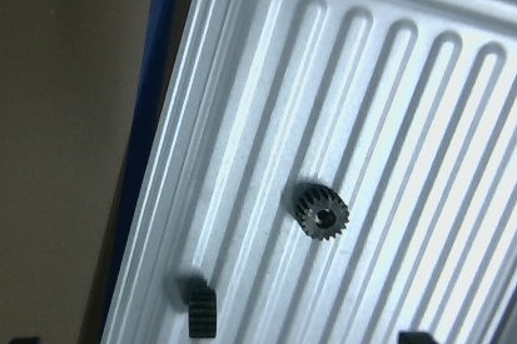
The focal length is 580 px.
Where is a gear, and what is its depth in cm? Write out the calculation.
Position in the image: (322, 213)
Edge pixels: (296, 201), (345, 225)
Size in pixels = √((345 − 296)² + (225 − 201)²) = 55 px
Actual size ≈ 2.3 cm
Depth = focal length × actual size ÷ size in pixels = 580 × 2.3 ÷ 55 = 24.3 cm
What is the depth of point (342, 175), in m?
0.254
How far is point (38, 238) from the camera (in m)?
0.259
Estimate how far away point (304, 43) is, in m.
0.237
